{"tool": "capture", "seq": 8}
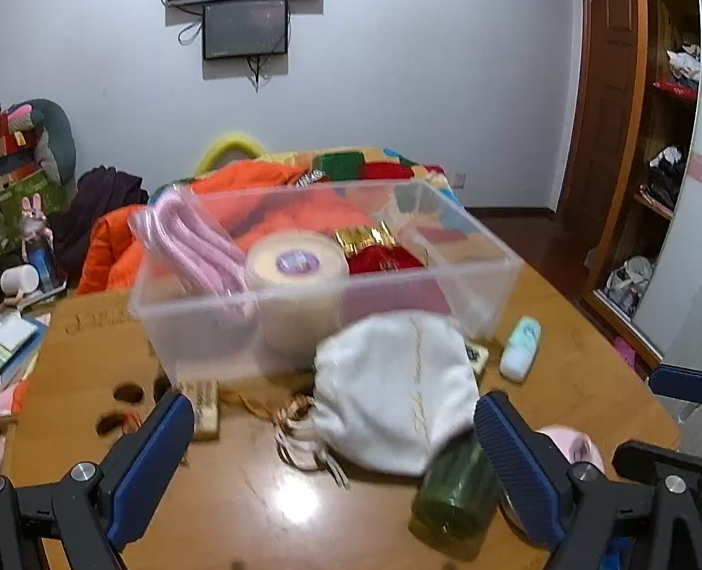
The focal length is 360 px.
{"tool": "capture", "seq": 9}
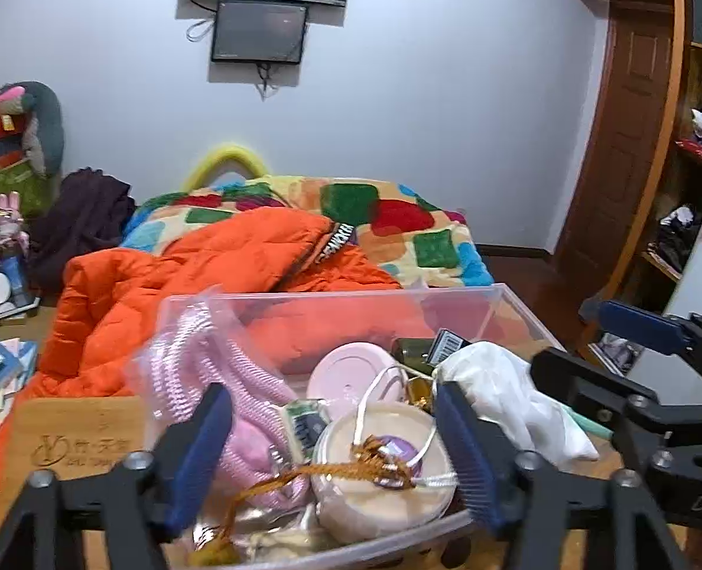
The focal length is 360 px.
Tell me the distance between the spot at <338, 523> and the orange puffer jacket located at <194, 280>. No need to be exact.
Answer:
25 cm
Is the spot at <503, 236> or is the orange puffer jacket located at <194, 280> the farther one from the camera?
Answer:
the spot at <503, 236>
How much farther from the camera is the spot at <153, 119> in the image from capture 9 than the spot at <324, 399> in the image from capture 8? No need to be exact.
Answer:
118 cm
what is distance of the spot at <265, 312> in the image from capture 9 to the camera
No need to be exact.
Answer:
22 cm
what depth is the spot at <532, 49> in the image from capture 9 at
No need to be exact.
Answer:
158 cm
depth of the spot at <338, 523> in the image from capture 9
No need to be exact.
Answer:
13 cm
